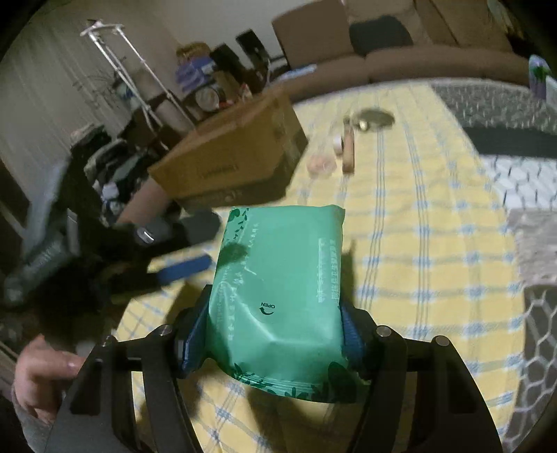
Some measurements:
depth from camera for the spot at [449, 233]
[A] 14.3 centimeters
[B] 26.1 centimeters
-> A
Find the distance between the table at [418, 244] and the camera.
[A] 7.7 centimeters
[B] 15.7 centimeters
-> B
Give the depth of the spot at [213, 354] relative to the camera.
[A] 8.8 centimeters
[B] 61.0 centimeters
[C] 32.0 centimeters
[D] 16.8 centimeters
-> A
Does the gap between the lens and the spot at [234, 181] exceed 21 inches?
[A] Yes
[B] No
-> B
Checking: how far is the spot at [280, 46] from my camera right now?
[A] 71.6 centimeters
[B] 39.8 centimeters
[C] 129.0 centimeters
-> C
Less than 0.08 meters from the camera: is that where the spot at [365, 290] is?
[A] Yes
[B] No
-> B
